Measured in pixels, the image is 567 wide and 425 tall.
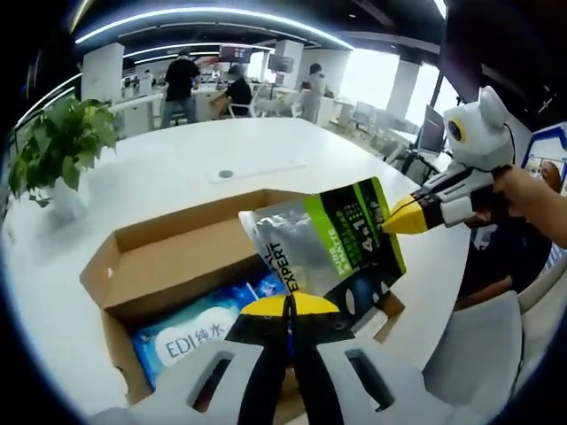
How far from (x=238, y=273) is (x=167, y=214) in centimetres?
16.6

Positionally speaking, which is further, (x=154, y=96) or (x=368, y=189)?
(x=154, y=96)

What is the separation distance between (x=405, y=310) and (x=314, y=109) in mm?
3686

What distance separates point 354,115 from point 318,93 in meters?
1.610

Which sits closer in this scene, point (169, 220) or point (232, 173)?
point (169, 220)

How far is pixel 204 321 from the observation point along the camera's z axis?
0.161 m

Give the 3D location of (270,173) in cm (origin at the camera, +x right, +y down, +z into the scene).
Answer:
(-5.4, -10.4, 50.6)

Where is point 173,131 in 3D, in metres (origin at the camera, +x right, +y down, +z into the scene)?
(-0.544, -0.368, 0.687)

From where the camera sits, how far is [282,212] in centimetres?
14.5

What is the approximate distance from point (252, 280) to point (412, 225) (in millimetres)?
183

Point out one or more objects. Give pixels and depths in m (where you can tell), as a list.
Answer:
- blue wipes pack (199, 329): 0.153 m
- round cable grommet (225, 174)
- white table (177, 168): 0.456 m
- potted plant (58, 147)
- grey chair (483, 345)
- open cardboard shoe box (169, 243): 0.245 m

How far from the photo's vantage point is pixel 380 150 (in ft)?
7.531

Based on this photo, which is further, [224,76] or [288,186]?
[224,76]

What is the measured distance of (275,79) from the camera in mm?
3040

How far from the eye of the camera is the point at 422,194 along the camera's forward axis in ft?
0.529

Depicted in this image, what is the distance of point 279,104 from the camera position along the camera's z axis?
276.3 cm

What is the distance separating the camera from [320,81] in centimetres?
275.2

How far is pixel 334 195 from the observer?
0.558ft
